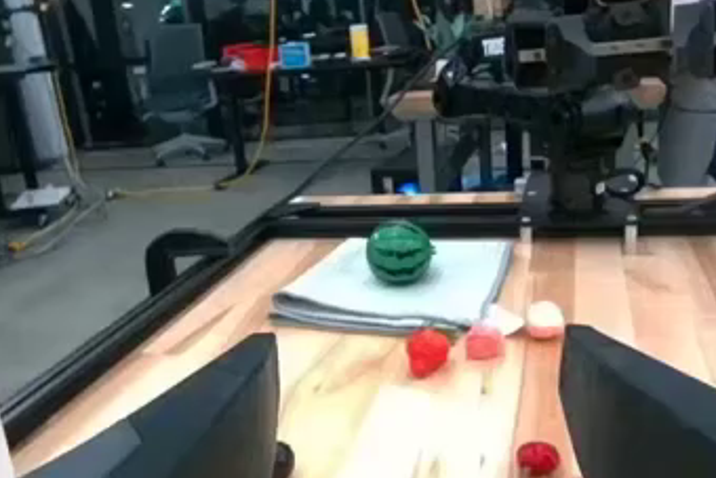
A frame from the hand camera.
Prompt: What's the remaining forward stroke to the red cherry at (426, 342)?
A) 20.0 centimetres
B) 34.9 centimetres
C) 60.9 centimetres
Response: B)

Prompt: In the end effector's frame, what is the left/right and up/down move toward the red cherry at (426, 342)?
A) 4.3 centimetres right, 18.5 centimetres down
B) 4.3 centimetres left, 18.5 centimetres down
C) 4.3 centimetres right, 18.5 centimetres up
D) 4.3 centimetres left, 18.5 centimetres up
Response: A)

